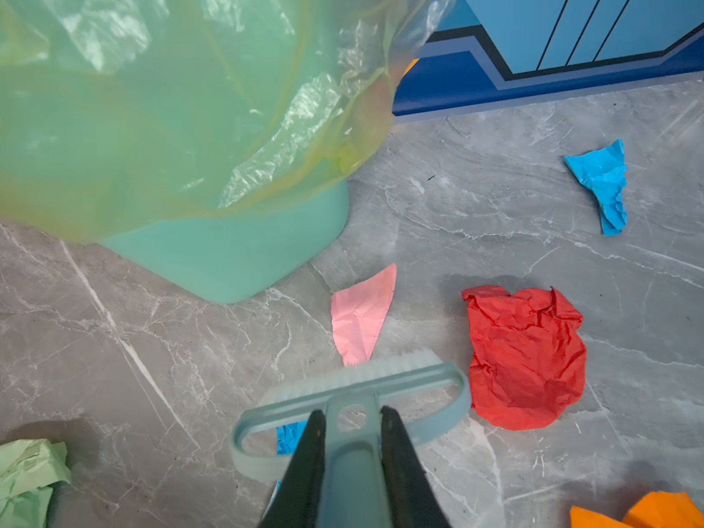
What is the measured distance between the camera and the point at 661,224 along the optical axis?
293 mm

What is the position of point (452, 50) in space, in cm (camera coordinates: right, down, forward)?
(12.1, -24.0, 34.8)

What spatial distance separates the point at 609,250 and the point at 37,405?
0.56 metres

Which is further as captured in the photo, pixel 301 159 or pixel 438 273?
pixel 438 273

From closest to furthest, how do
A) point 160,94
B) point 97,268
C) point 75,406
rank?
1. point 160,94
2. point 75,406
3. point 97,268

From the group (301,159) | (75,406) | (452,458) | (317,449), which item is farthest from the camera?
(75,406)

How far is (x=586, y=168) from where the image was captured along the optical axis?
1.052ft

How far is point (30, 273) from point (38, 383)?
130mm

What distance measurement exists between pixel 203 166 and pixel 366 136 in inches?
3.77

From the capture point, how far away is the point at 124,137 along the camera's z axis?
0.10m

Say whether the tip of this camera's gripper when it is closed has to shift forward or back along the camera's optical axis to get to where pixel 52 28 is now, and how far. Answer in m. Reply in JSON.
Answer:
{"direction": "back", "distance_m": 0.022}

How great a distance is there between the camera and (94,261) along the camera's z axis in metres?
0.34

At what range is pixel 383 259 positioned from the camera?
307 millimetres

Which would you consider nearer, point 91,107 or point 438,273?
point 91,107

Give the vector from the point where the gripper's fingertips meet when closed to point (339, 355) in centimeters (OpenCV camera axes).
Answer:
(-1.1, 2.9, 17.6)

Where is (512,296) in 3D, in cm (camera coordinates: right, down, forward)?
(13.5, 2.5, 25.0)

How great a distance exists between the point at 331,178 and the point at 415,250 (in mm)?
141

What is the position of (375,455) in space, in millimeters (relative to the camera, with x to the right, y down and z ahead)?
(6, 43, 73)

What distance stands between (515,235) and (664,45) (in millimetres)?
332

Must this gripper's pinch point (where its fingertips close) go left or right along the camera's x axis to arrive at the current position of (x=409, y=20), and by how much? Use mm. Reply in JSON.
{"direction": "right", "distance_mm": 24}

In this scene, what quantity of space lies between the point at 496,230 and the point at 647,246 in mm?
139

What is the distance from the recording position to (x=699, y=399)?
0.765 feet

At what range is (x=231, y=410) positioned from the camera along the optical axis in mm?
263

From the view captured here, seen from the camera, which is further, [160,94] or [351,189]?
[351,189]

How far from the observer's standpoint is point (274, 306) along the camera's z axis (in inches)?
11.72

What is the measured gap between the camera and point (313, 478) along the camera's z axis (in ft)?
0.21

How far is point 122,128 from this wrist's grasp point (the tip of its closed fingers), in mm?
116
